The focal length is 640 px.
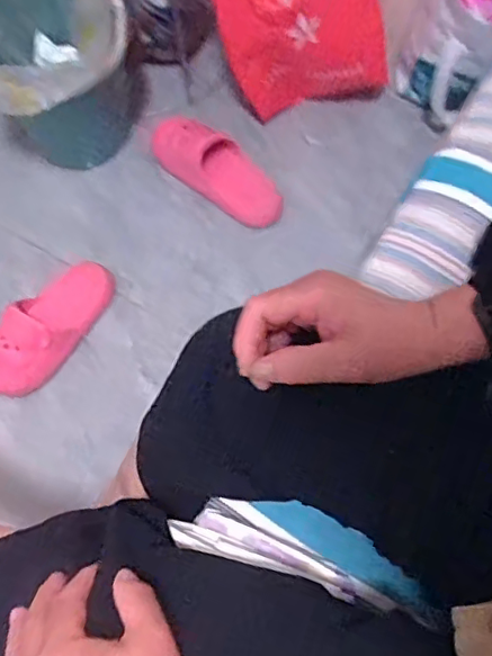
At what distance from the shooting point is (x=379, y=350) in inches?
14.91

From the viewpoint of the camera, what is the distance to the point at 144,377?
103.2 cm

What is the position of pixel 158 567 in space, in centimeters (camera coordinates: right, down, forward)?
(-5.5, 15.1, 39.1)

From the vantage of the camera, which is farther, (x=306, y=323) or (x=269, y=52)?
(x=269, y=52)

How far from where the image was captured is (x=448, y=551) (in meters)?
0.426

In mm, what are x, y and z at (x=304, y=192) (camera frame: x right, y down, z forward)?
(105, -240, 1168)

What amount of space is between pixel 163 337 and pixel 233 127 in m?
0.421

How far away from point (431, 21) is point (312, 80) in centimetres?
21.1

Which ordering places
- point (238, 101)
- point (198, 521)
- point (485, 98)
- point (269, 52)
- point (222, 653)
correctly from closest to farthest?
point (222, 653) < point (198, 521) < point (485, 98) < point (269, 52) < point (238, 101)

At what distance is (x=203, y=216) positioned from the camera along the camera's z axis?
3.781ft

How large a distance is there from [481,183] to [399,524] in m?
0.319

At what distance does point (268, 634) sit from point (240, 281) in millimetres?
770

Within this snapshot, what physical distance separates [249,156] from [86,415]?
53.4 cm

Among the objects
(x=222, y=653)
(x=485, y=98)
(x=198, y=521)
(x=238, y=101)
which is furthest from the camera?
(x=238, y=101)

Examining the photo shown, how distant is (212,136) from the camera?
1121mm

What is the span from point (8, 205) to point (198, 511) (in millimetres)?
868

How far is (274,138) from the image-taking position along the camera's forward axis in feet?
3.974

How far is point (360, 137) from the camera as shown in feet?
3.992

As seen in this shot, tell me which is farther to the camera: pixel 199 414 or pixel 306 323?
pixel 199 414

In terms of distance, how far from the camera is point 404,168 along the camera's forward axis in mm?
1179

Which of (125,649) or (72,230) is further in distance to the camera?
(72,230)

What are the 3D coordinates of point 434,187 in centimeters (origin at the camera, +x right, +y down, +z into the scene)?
(16.8, -12.5, 58.7)

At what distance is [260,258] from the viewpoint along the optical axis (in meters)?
1.110
